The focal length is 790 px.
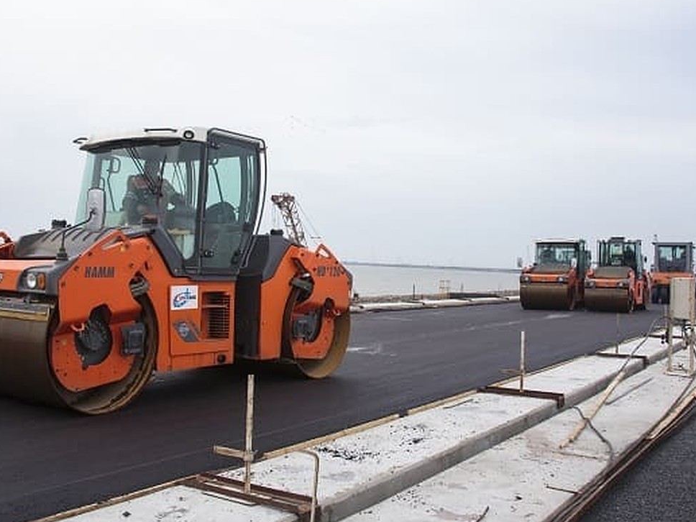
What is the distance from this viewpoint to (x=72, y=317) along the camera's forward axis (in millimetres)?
6612

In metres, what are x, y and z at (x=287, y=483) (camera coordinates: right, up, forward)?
(-0.37, -1.36, 4.88)

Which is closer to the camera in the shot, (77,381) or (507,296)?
(77,381)

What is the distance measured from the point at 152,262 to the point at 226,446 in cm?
206

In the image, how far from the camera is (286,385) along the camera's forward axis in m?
9.41

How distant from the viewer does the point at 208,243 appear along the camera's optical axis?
26.7ft

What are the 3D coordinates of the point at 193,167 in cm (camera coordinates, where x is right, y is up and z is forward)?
(-158, 95, 807)

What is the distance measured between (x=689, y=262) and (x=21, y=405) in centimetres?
3410

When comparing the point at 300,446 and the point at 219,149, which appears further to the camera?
the point at 219,149

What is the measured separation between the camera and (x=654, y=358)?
12754 mm

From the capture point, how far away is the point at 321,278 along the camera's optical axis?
31.7 ft

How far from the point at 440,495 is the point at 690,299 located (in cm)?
838

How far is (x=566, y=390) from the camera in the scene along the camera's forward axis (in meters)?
8.92

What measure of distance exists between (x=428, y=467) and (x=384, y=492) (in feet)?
2.03

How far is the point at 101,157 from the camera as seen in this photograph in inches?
331

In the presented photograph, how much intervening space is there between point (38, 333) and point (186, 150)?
98.7 inches

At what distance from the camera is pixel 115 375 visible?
727 cm

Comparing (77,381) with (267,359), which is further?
(267,359)

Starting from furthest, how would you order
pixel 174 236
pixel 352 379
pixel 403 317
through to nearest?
pixel 403 317, pixel 352 379, pixel 174 236

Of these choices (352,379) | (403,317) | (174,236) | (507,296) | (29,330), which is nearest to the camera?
(29,330)

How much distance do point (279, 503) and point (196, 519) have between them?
0.49 m

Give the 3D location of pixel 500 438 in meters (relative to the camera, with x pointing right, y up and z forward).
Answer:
(1.26, -1.48, 6.67)

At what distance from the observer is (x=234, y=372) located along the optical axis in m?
10.1
